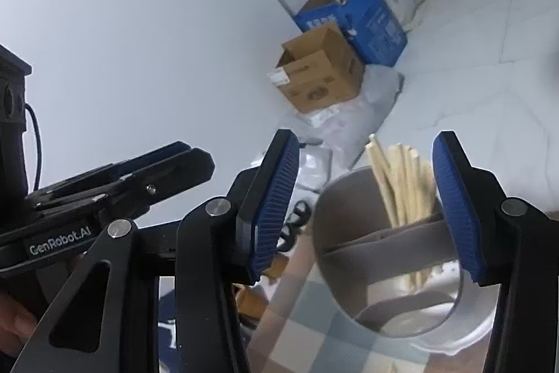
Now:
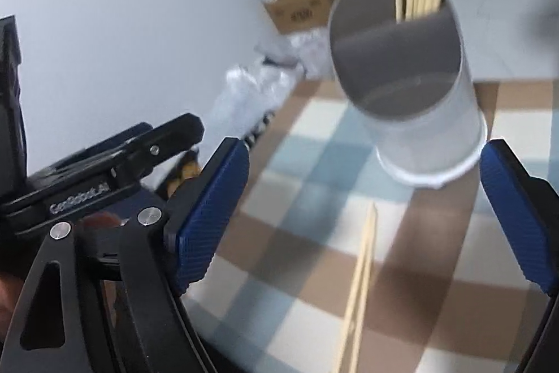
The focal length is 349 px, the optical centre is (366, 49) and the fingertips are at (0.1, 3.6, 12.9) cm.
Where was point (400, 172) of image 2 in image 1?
[414, 344]
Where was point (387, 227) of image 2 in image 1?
out of view
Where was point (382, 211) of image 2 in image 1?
[402, 371]
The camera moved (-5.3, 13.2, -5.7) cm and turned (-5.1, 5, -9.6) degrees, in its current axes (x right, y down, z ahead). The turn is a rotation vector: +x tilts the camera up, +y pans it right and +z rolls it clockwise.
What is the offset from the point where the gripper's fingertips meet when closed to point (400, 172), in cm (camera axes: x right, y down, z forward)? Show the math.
In image 1: (414, 344)
Lens distortion: too large to triangulate
Depth ≈ 32.2 cm
Right of the camera ≈ 3.3 cm
Down from the camera ≈ 12.0 cm
Offset = (right, down, depth) − fingertips = (3.3, 12.0, 32.2) − (0.1, 3.6, 12.9) = (3.2, 8.4, 19.3) cm
Would the fingertips close on that exact spot? no
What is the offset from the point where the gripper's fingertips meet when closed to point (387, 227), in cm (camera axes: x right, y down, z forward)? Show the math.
In image 1: out of view, so can't triangulate
Depth ≈ 29.2 cm
Right of the camera ≈ 1.9 cm
Down from the camera ≈ 16.4 cm
Offset = (right, down, depth) − fingertips = (1.9, 16.4, 29.2) − (0.1, 3.6, 12.9) = (1.8, 12.8, 16.3) cm
Would the fingertips close on that exact spot? no
